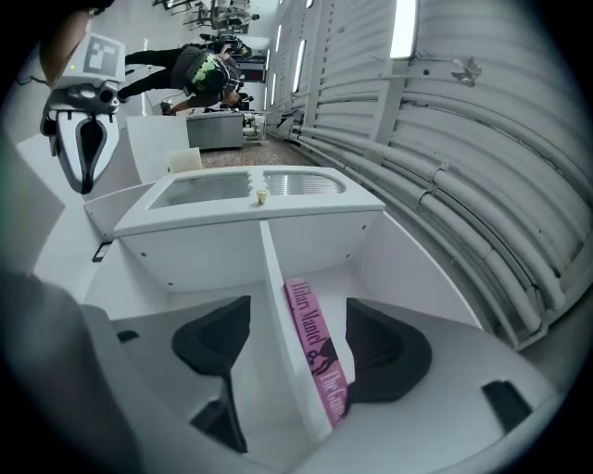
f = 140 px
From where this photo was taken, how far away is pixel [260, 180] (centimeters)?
35.2 cm
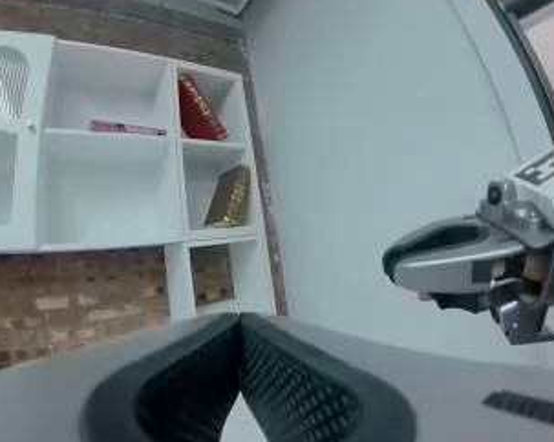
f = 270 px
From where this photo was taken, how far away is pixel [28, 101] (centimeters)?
50.9 cm
